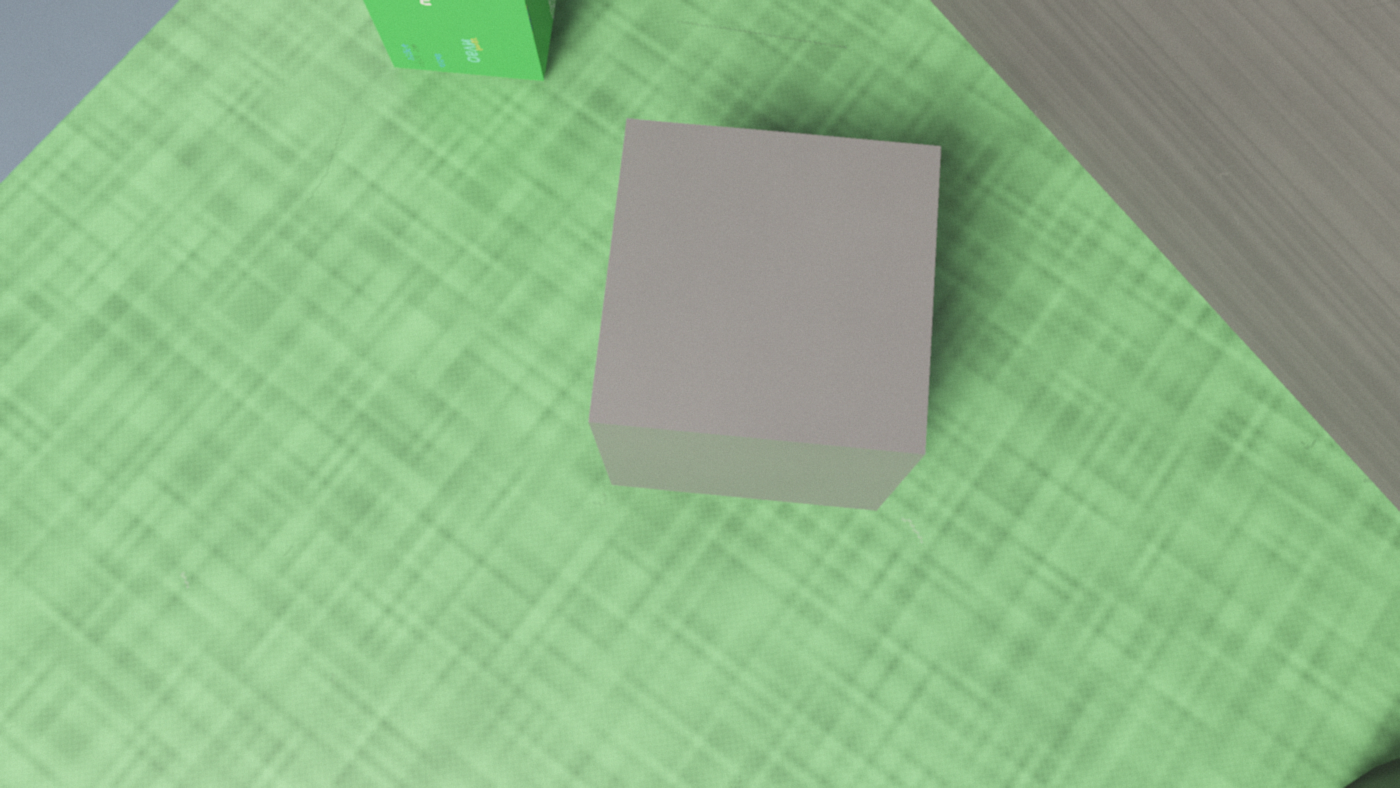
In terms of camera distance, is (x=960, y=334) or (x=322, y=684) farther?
(x=960, y=334)

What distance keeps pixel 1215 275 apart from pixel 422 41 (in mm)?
188

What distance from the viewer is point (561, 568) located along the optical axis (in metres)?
0.262

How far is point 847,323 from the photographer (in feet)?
0.704

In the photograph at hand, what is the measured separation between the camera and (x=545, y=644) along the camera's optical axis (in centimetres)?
25.8

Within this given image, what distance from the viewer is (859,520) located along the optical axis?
0.868 feet

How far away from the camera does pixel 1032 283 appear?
279 mm

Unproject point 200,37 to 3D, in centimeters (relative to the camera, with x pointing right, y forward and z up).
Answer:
(-12.3, 29.6, 8.8)

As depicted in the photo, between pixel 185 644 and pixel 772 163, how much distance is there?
161 mm

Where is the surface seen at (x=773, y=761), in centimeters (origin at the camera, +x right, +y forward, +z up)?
(1.5, 25.1, -7.7)

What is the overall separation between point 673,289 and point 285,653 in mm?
119

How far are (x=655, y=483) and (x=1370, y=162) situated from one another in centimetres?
14.9

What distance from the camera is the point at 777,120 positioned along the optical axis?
0.951 ft

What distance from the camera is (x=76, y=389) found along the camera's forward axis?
0.272m

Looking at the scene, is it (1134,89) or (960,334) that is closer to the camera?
(1134,89)

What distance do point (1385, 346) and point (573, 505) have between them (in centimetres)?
16.8

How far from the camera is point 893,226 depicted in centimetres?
21.9

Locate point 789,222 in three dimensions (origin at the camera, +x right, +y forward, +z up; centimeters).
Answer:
(1.6, 22.0, 3.1)

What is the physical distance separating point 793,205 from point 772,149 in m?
0.012

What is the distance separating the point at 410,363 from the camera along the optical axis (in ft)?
0.899
